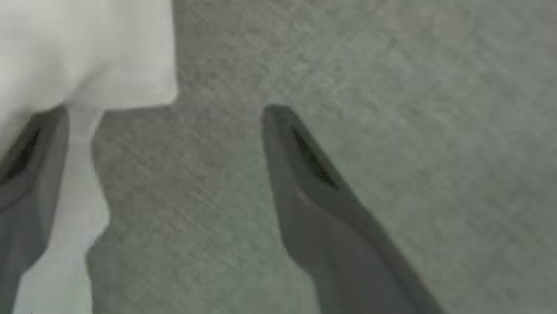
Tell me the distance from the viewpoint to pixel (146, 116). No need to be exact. 4 inches
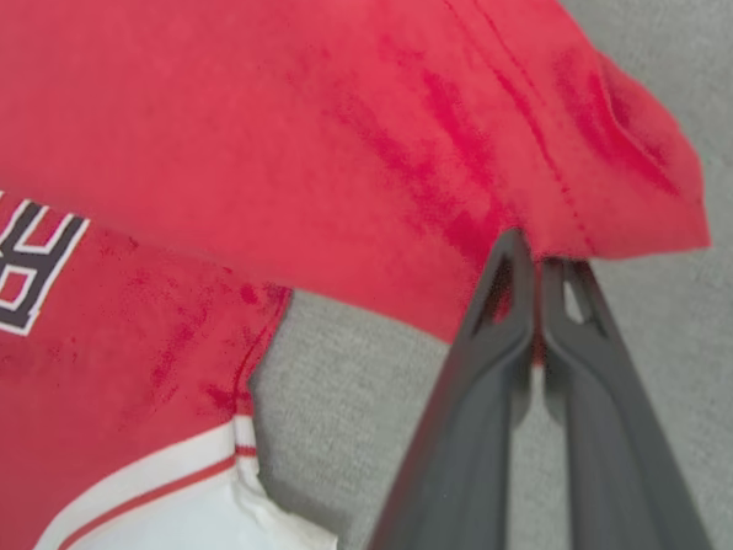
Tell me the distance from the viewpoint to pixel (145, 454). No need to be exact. 9 inches
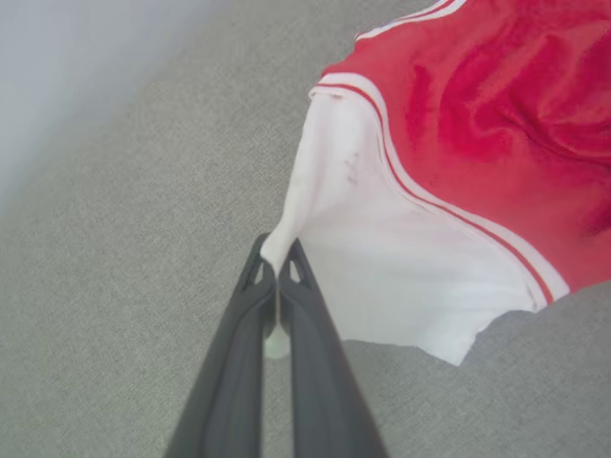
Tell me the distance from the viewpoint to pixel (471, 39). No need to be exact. 8 inches
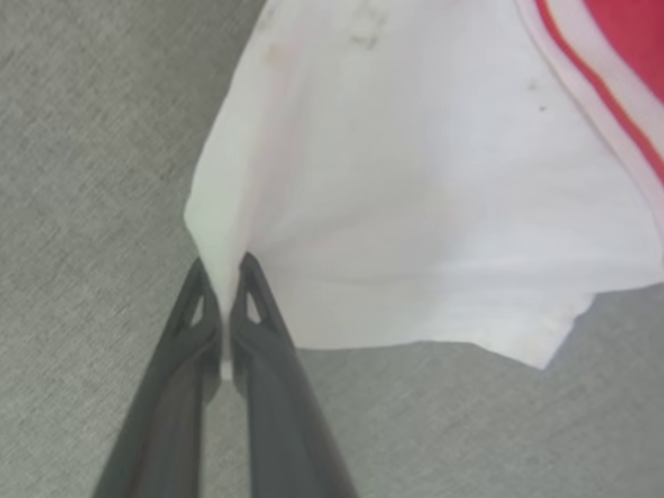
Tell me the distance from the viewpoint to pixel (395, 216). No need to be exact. 5 inches
